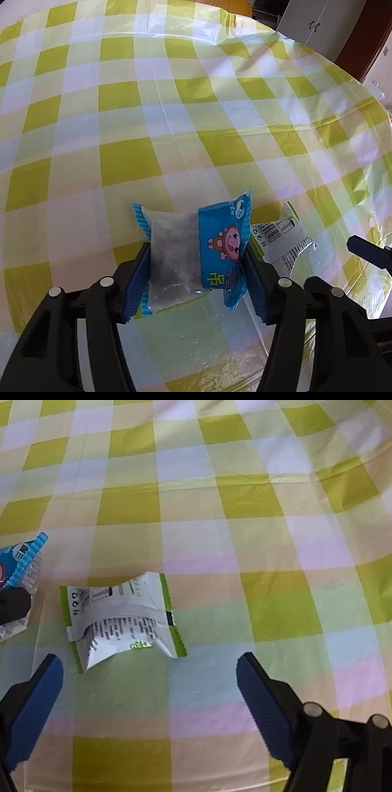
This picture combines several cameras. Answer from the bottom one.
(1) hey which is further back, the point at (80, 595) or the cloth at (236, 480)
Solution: the cloth at (236, 480)
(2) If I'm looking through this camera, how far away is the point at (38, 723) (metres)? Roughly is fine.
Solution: approximately 0.07 metres
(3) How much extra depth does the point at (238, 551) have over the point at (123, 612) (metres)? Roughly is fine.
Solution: approximately 0.07 metres
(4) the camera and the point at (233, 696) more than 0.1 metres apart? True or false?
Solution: true
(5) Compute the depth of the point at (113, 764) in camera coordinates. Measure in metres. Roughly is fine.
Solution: approximately 0.12 metres
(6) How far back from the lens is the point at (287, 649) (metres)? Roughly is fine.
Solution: approximately 0.17 metres
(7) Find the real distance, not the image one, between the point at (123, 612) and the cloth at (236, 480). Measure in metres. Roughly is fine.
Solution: approximately 0.18 metres
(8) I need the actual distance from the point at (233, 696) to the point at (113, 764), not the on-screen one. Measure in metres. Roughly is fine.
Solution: approximately 0.08 metres
